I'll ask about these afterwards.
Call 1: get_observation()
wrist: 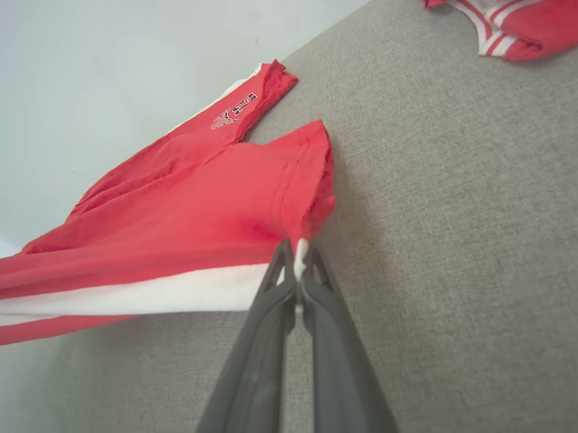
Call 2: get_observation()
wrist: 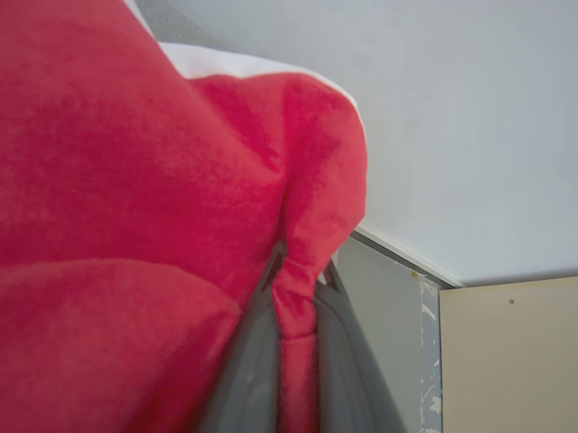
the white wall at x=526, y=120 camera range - 349 millimetres
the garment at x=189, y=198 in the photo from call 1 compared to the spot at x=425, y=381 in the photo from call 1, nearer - the spot at x=425, y=381 in the photo from call 1
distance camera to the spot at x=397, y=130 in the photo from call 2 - 404 millimetres
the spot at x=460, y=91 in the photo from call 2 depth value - 346 millimetres
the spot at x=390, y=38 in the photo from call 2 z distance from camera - 319 millimetres
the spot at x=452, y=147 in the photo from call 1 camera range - 159 millimetres
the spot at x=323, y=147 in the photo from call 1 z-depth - 203 millimetres
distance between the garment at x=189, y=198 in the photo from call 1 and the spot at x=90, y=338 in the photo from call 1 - 166 millimetres
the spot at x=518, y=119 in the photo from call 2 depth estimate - 352 millimetres
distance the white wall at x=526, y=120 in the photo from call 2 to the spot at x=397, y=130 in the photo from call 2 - 156 millimetres
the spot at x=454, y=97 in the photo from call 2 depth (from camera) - 353 millimetres
